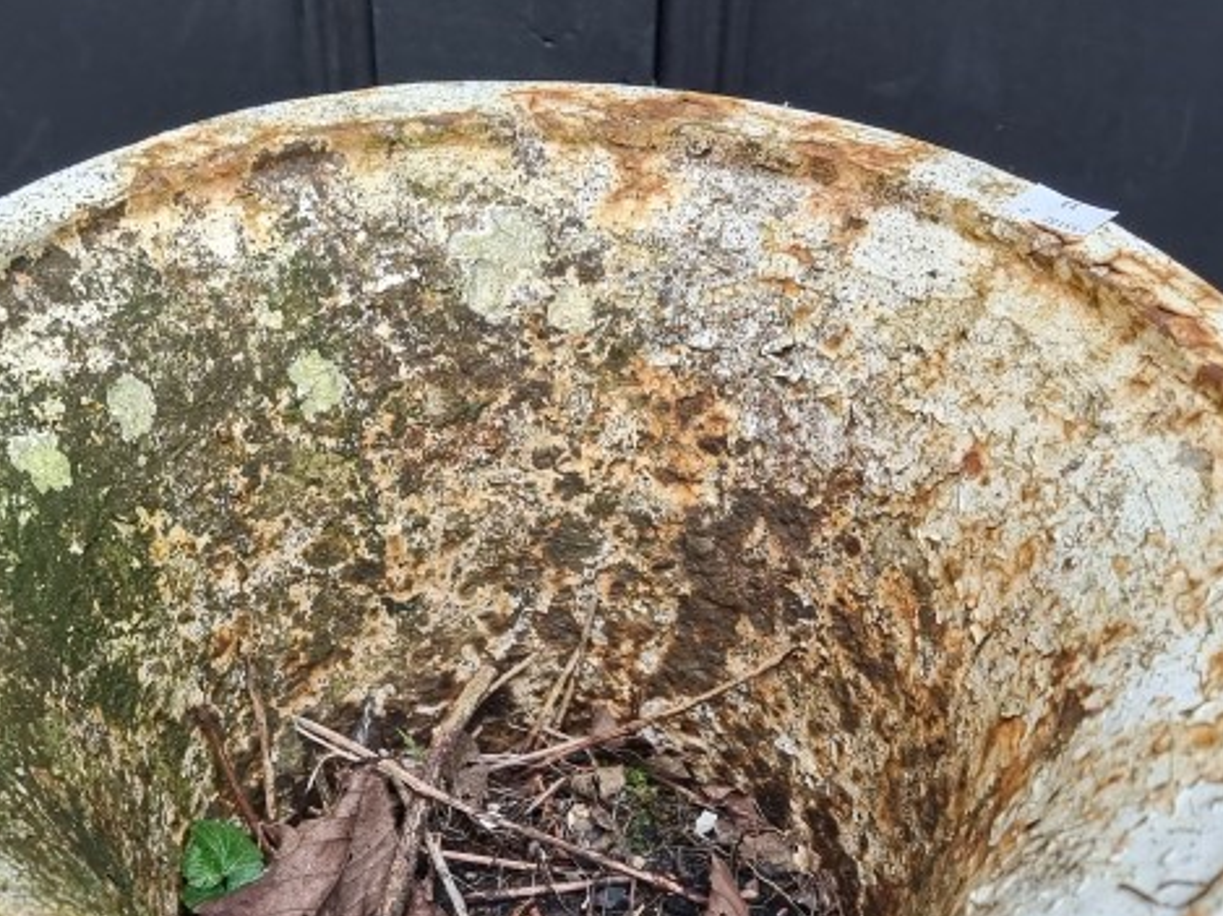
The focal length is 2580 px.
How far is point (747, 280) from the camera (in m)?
0.688
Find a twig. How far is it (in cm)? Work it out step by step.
Position in the image: (494, 818)
Endpoints: (295, 726), (702, 904)
Size in the image = √((702 - 295)² + (904 - 726)²) = 444 px
True size ≈ 13.0 cm
Distance = focal length · true size / size in the image = 2580 · 13.0 / 444 = 75.5 cm
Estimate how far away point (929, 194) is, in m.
0.668
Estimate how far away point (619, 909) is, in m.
0.783
